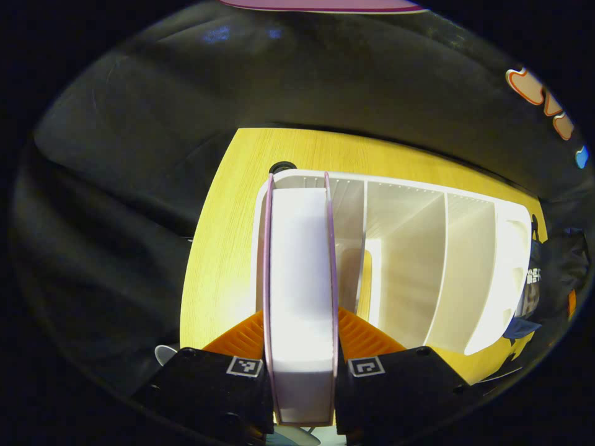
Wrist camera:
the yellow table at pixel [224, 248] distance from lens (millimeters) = 310
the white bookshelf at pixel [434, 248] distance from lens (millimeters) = 180
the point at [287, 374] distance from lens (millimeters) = 78
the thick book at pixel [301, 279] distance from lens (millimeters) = 104
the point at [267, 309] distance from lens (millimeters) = 96
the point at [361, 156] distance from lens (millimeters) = 359
